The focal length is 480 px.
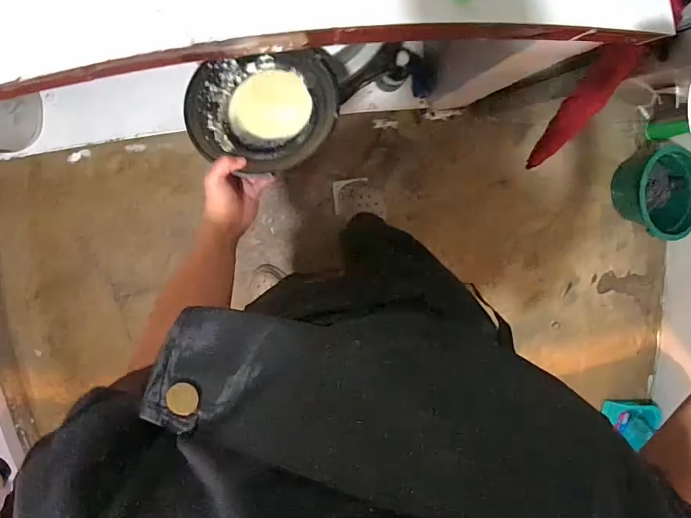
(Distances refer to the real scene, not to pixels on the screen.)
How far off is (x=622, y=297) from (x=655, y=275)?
0.545 feet

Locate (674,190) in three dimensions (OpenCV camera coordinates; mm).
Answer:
(906, -161, 1071)

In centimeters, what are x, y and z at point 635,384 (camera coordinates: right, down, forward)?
(100.1, 47.2, 140.4)

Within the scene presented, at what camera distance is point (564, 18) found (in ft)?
1.29

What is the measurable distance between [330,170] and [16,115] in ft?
2.87

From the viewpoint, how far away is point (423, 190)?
1.32 m

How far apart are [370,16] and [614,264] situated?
1.28 m

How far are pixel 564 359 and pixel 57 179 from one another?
5.433 ft

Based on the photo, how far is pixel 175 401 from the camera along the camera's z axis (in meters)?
0.20

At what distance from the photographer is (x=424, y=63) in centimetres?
112.4

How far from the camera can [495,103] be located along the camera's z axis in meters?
1.21

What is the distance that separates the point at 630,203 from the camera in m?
1.30

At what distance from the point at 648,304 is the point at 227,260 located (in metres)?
1.42

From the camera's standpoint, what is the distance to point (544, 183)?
1311mm

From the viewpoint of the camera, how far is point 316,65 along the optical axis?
566mm

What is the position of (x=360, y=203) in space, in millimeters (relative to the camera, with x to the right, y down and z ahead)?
(39, -148, 1258)

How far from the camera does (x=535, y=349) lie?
1450 millimetres
